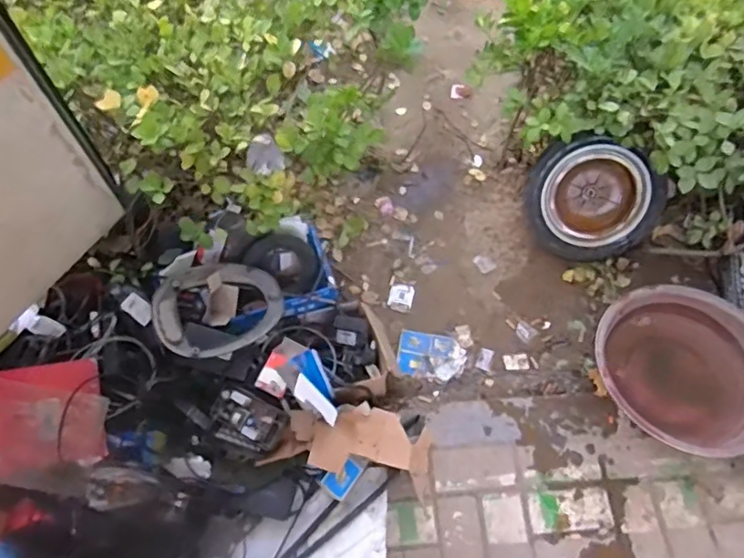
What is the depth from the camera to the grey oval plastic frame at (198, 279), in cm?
119.6
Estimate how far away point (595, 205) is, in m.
1.326
